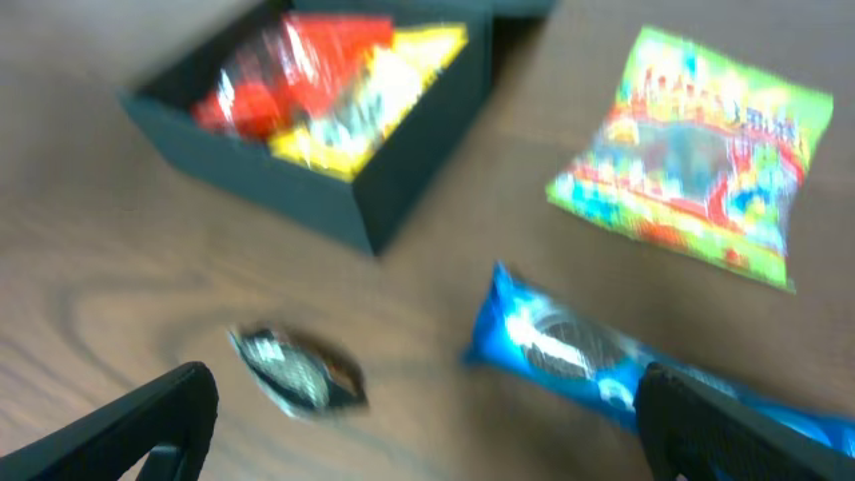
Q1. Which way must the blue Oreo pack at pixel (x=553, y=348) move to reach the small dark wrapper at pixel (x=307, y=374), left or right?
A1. left

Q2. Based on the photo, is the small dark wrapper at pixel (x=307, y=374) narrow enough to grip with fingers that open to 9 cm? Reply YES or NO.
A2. YES

